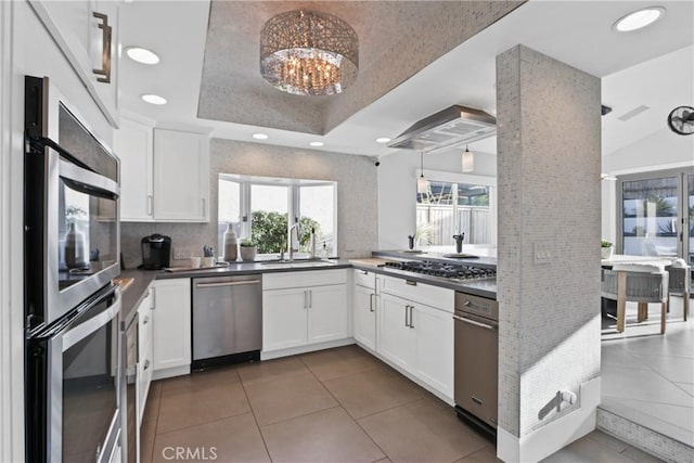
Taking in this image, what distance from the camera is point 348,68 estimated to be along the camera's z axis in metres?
2.02

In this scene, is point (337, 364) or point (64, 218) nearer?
point (64, 218)

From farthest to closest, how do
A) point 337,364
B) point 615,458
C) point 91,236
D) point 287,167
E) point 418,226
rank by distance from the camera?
point 418,226, point 287,167, point 337,364, point 615,458, point 91,236

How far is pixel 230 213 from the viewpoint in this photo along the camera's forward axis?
12.3 ft

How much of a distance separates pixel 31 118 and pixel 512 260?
196 cm

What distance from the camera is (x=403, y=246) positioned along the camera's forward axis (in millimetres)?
4578

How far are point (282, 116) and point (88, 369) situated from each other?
2863 mm

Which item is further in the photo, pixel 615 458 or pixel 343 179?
pixel 343 179

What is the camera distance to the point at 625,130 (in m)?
5.50

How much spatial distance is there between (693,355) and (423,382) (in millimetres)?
2448

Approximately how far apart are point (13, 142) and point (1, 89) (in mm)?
79

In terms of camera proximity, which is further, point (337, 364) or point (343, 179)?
point (343, 179)

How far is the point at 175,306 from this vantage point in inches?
114

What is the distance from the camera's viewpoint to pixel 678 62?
3467 millimetres

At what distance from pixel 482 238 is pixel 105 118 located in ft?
17.1

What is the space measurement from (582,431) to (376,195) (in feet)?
10.1

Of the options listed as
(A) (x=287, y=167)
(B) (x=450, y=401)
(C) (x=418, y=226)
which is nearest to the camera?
(B) (x=450, y=401)

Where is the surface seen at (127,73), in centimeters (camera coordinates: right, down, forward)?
(-139, -100, 214)

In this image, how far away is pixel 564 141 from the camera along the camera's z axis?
2008mm

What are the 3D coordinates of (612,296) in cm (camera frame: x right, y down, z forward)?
(286, 70, 365)

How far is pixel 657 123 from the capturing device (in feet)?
17.6

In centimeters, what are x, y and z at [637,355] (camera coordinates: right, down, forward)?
(253, 108, 296)

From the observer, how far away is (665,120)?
5.25 meters
